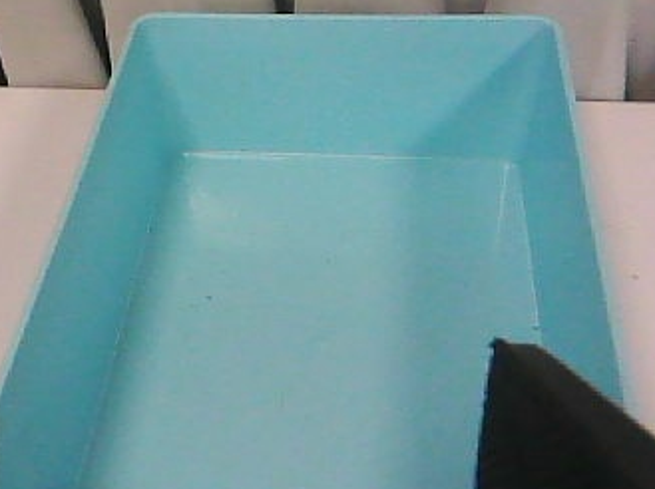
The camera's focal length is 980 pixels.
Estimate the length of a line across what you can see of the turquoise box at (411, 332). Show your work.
Real size ≈ 23.1 cm
Opposite edges: (37, 295), (613, 353)
Apparent size = √((613 - 37)² + (353 - 295)²) = 579 px
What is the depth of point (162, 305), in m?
0.52
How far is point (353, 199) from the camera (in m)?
0.58
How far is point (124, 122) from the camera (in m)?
0.52
